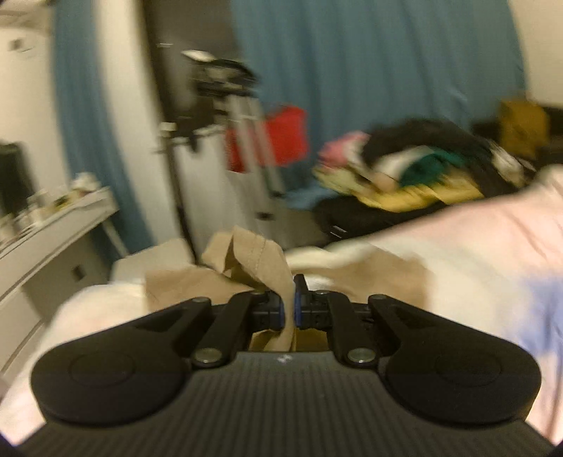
How distant is the tripod at (246, 116) from pixel (116, 135)?
1.153 metres
What's the camera-distance offset of the tripod at (246, 116) beyond the bedspread at (475, 246)?
0.543 metres
How far is pixel (116, 135) from me, looking through this camera?
1.382 metres
What distance separates the red bag at (284, 137) from the camera?
0.941 metres
